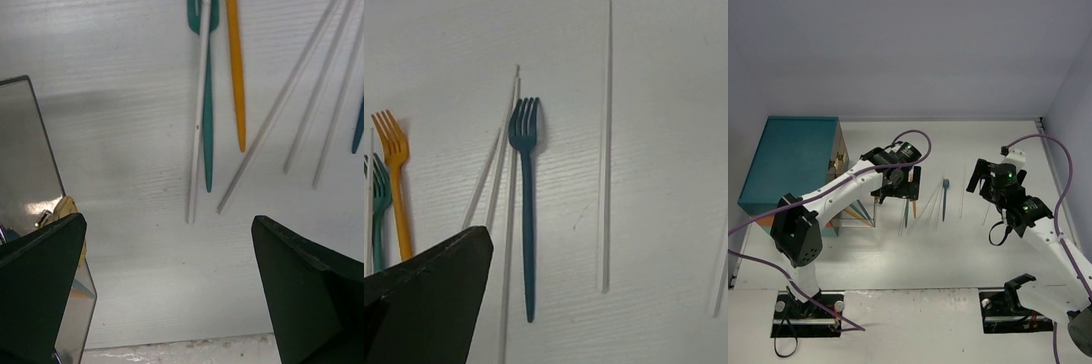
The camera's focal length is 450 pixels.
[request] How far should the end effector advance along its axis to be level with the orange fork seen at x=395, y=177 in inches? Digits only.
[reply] 6.3
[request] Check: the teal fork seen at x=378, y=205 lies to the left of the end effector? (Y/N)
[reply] Y
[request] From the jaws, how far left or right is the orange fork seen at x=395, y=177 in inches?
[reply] 7.2 to the left
